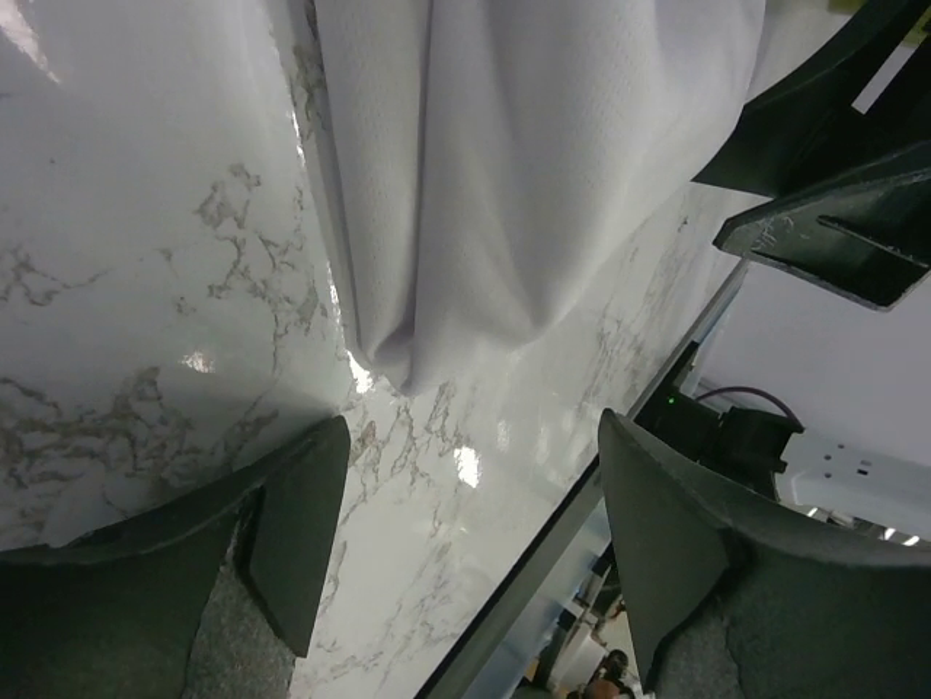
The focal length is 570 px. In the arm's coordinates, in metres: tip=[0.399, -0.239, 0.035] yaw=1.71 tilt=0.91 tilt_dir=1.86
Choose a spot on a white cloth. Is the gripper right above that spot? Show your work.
White cloth: pixel (512, 134)
Spot straight below the gripper: (406, 385)
Gap right in the image ≈ 0.017 m
Gap up in the image ≈ 0.070 m
Image right, in the arm's axes = (cos(yaw), sin(yaw)) = (cos(1.71), sin(1.71)) = (-0.139, 0.990)
Image up, in the arm's axes = (-sin(yaw), cos(yaw)) = (-0.990, -0.139)
Move = gap right × image right + gap up × image up = 0.017 × (-0.139, 0.990) + 0.070 × (-0.990, -0.139) = (-0.072, 0.007) m
New position = tip + move = (0.399, -0.239) + (-0.072, 0.007) = (0.327, -0.232) m
Length of the move = √((-0.072)² + 0.007²) = 0.072 m
Lined up (within 0.02 m)? 0.072 ≥ 0.02, so no
